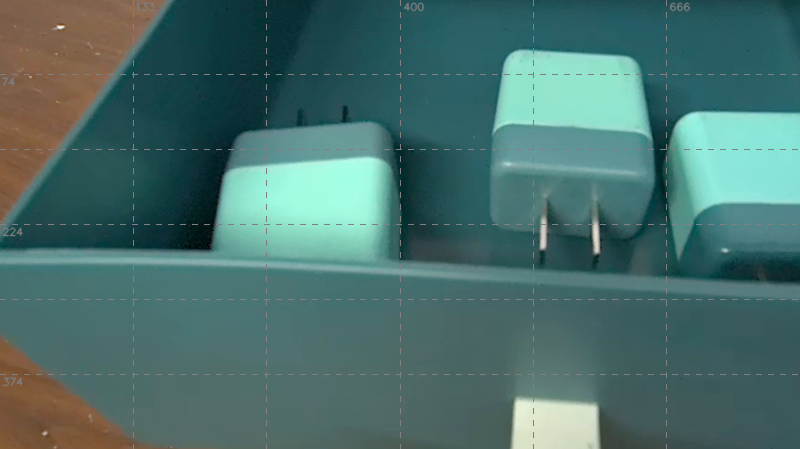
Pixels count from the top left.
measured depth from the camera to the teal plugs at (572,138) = 6 inches
